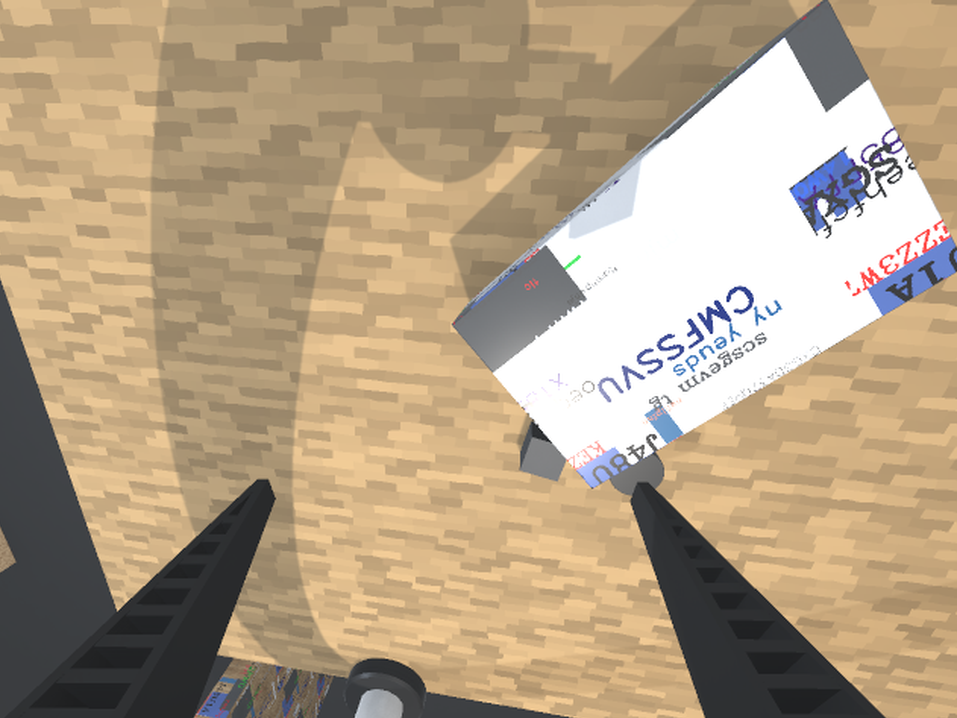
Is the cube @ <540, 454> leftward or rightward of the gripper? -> Right
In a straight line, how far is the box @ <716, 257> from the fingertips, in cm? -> 17.4 centimetres
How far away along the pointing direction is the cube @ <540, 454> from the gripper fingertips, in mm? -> 152 millimetres
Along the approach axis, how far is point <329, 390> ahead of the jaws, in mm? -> 210 millimetres
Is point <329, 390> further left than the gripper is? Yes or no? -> Yes
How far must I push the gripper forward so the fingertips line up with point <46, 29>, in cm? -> 29.0 centimetres
